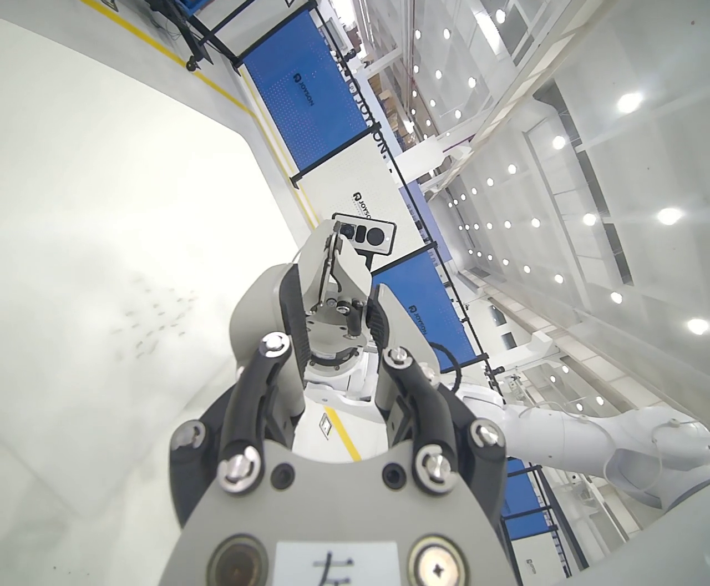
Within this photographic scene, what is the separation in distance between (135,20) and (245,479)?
8.578ft

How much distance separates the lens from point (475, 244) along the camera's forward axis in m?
6.85

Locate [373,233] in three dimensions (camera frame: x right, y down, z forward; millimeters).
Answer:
(29, -59, 264)

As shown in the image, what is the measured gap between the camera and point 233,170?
0.53 meters

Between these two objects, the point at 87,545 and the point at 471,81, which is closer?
the point at 87,545

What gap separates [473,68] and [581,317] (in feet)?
18.11

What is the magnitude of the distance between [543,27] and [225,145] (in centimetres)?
518.7

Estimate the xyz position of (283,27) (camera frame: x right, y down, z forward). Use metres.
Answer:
(-0.634, -2.755, 2.575)

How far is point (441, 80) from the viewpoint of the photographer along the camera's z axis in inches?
220.86

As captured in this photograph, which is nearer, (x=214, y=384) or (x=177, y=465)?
(x=177, y=465)

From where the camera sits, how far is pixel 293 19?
8.319 ft

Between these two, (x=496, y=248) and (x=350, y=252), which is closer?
(x=350, y=252)

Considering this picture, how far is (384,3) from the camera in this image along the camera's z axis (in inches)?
192.99

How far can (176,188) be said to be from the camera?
1.183ft

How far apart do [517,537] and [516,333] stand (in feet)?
14.33

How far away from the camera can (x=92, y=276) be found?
22.2 cm

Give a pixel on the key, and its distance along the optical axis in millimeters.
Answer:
[330,261], 153 millimeters

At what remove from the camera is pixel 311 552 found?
0.05 meters
